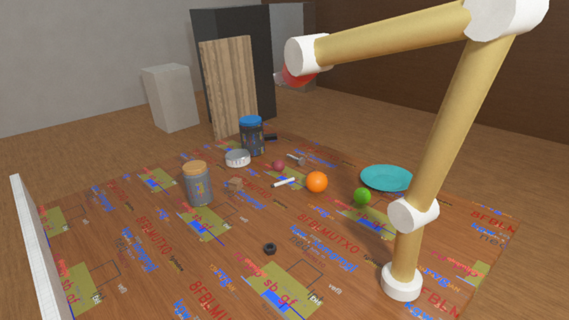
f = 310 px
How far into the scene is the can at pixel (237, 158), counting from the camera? About 104.2 centimeters
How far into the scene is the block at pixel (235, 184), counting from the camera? About 91.6 centimeters
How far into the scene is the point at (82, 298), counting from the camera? About 62.2 centimeters
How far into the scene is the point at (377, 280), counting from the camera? About 62.1 centimeters
